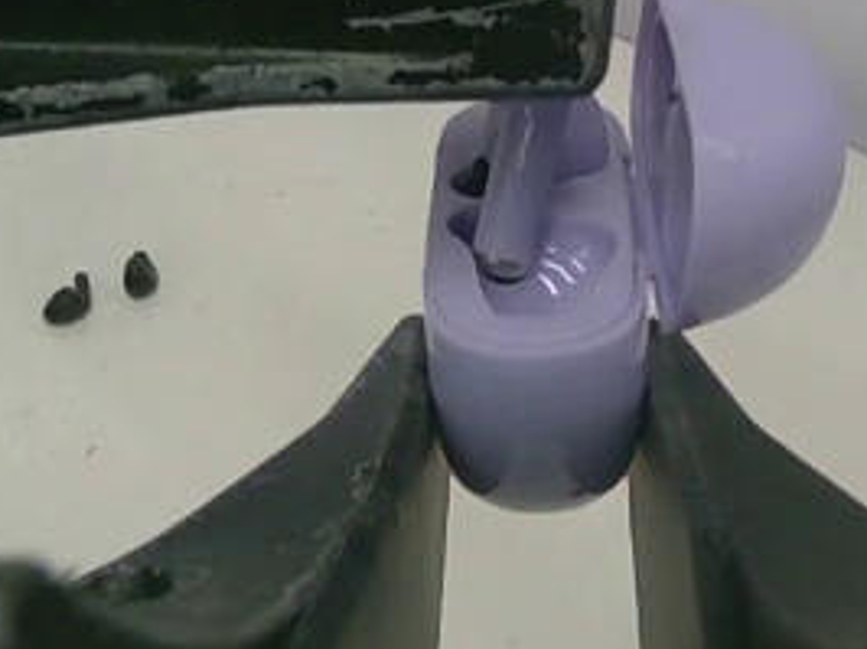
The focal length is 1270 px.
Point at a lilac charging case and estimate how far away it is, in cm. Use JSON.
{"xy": [676, 220], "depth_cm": 11.2}
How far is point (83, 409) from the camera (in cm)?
48.2
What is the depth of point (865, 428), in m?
0.510
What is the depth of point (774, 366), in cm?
54.0
